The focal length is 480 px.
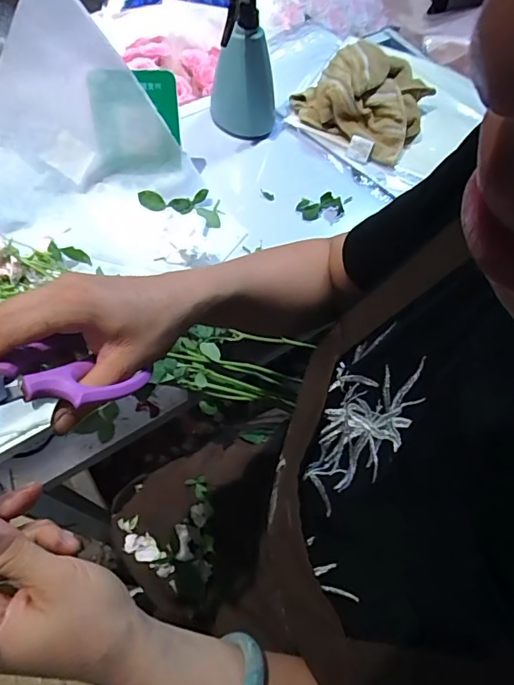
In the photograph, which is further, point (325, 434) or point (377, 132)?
point (377, 132)

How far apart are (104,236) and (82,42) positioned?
0.230 meters

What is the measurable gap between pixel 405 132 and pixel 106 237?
0.486 meters

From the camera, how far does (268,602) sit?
19.85 inches

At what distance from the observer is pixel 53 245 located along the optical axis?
0.614 m

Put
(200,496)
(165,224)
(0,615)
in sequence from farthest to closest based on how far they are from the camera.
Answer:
(165,224), (200,496), (0,615)

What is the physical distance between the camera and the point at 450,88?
2.731 feet

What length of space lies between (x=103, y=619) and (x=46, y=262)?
1.580ft

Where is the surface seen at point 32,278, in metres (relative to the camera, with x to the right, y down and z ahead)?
(-0.271, -0.077, 0.583)

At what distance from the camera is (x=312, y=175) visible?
74.3 centimetres

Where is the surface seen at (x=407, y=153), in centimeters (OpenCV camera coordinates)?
(24.2, -30.4, 77.9)

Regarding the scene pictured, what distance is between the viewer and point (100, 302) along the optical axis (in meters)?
0.282

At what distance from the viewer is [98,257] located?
0.631 m

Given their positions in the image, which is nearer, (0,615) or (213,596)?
(0,615)

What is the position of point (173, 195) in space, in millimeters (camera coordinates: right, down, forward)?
(-120, -211, 691)

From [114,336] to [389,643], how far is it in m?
0.214

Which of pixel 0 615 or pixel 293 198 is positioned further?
pixel 293 198

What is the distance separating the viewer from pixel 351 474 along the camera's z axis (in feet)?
0.909

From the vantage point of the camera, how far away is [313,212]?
27.82 inches

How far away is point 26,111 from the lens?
2.107 ft

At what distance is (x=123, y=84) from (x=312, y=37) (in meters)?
0.443

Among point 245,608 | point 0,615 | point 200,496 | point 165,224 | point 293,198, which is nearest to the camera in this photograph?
point 0,615

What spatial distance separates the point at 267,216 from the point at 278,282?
1.104 ft
